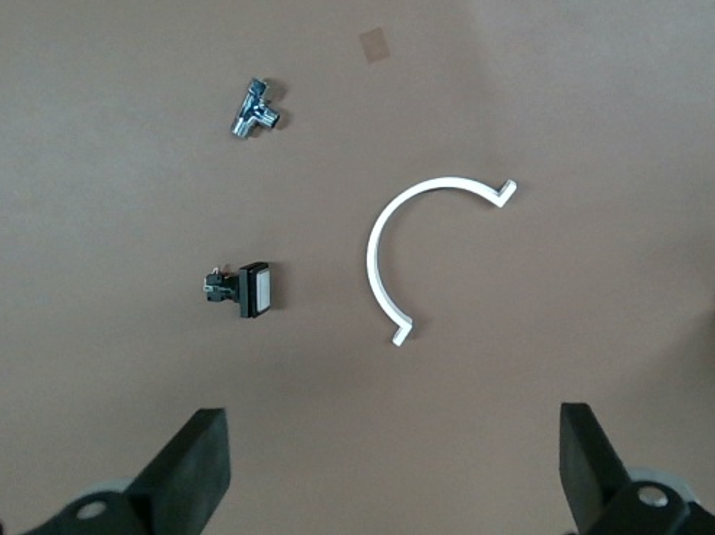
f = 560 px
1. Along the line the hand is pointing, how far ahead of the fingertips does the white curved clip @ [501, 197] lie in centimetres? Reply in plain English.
The approach-axis offset between the TCP and the white curved clip @ [501, 197] is 39.0cm.
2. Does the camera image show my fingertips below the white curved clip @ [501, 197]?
Yes.
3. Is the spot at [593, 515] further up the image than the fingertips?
No.
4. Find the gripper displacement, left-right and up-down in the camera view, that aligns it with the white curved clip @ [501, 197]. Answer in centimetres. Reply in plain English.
To line the gripper up with the white curved clip @ [501, 197], it should move 7.6cm to the right and 3.5cm up.
